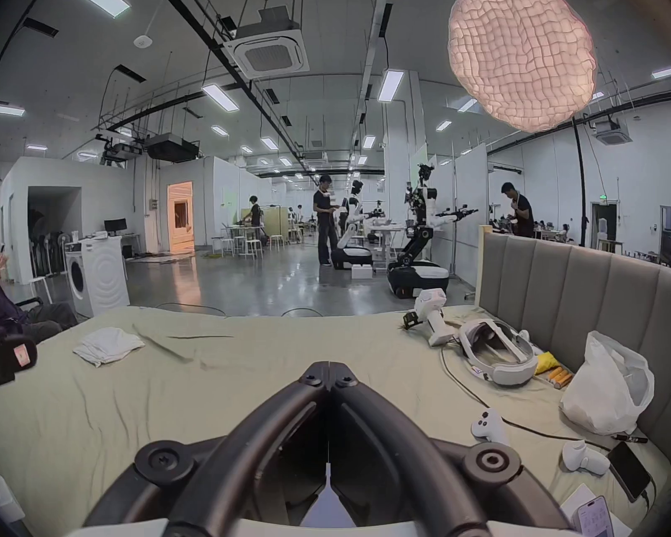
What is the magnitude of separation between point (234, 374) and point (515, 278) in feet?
3.316

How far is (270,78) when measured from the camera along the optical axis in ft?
16.243

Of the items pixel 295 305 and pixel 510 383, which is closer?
pixel 510 383

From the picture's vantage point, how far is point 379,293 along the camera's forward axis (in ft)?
9.365

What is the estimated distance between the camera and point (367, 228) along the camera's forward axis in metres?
3.886

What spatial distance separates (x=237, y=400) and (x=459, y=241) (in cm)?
339.9

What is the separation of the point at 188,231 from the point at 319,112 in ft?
18.394

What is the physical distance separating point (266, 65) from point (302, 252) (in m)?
4.289

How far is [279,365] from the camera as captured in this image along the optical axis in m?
0.648

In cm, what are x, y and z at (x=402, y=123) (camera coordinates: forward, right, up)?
(538.4, 179.7, 382.9)

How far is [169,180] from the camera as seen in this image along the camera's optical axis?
603.6 cm

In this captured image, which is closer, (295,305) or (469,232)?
(295,305)

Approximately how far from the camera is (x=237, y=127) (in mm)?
6335

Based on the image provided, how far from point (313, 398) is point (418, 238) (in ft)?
8.945

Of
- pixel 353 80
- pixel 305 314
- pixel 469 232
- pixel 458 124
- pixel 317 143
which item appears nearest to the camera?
pixel 305 314

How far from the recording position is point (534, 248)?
25.03 inches

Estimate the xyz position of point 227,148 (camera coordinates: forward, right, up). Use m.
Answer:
(6.734, -3.589, 3.994)

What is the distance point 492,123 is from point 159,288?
31.872ft

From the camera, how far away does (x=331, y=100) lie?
18.996ft

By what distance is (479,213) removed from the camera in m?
2.449

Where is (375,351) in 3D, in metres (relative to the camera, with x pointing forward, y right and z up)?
(0.731, 0.129, -0.268)

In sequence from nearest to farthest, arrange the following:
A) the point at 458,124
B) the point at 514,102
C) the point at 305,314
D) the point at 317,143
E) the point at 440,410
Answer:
the point at 440,410 < the point at 514,102 < the point at 305,314 < the point at 458,124 < the point at 317,143

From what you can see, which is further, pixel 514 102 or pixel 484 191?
pixel 484 191
